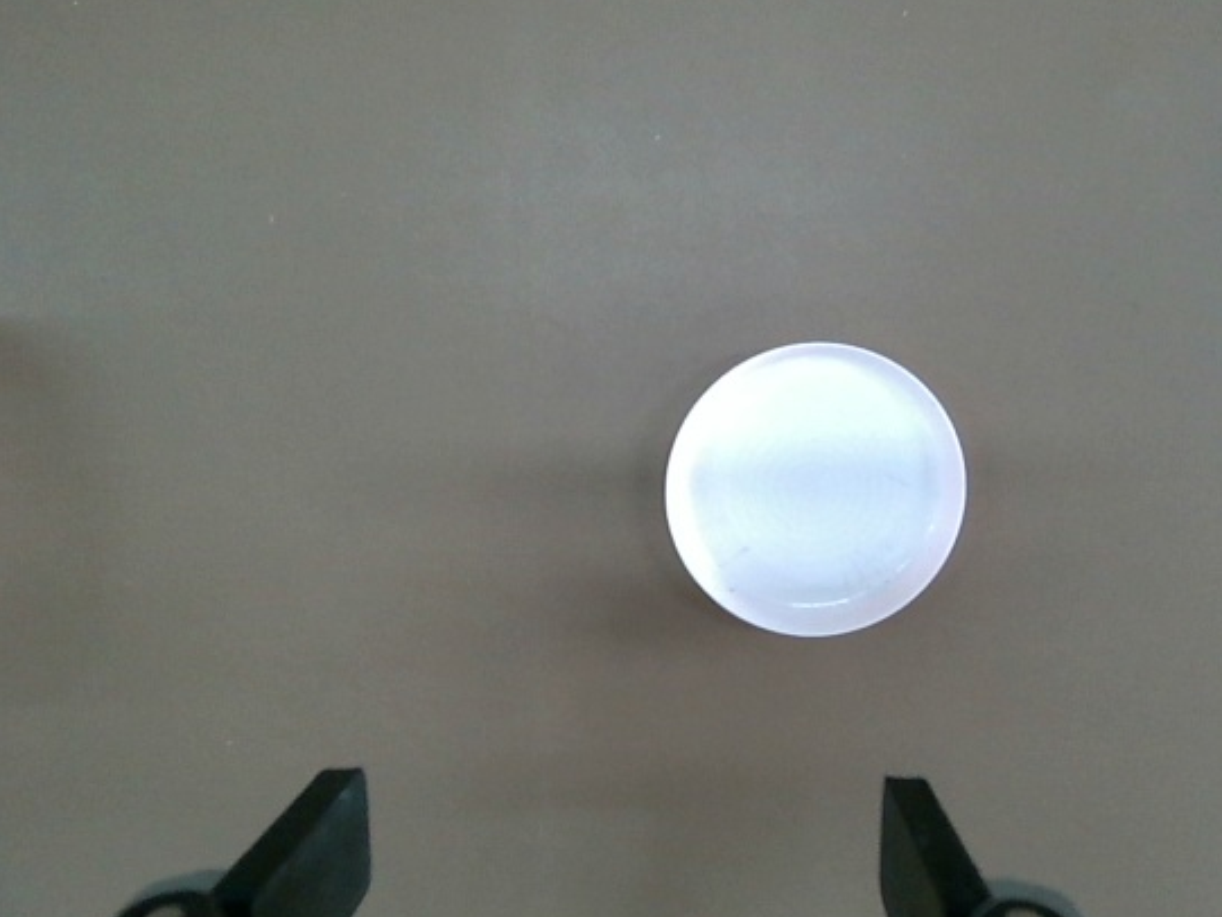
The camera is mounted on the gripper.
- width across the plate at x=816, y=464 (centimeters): 18.6
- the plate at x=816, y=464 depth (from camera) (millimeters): 555
